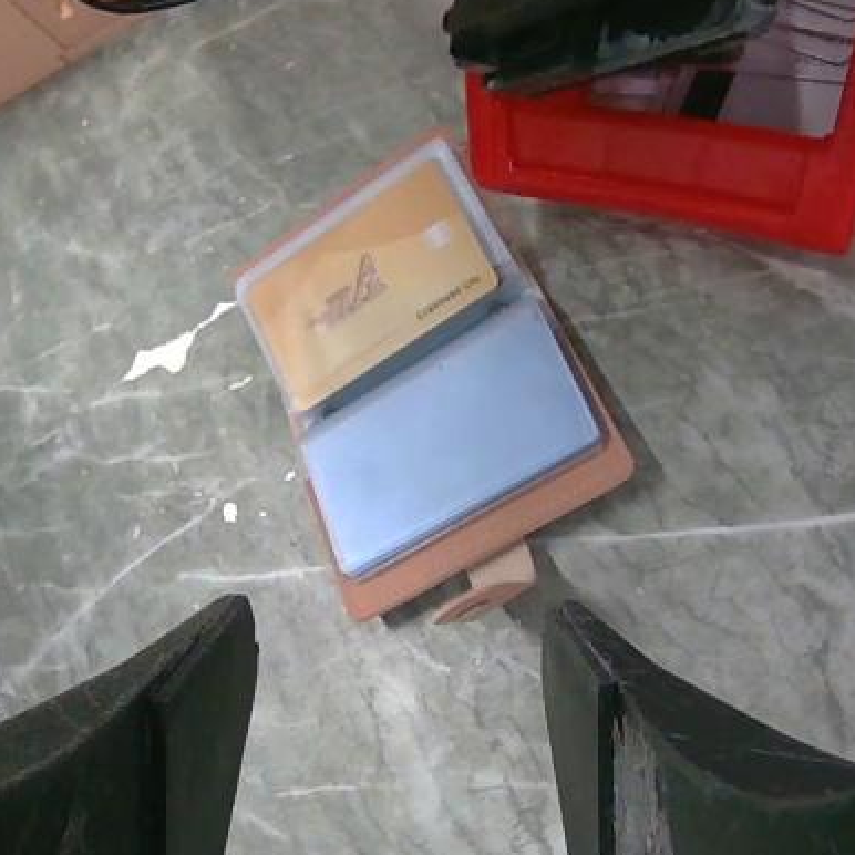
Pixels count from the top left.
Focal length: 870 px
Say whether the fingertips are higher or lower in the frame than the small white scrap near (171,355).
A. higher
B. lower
B
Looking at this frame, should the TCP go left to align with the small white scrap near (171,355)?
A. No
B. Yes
B
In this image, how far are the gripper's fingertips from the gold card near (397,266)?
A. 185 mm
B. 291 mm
A
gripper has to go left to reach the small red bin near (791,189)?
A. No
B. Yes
A
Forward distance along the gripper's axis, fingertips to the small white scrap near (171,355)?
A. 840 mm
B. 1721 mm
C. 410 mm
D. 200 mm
D
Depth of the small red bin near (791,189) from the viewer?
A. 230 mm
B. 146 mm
A
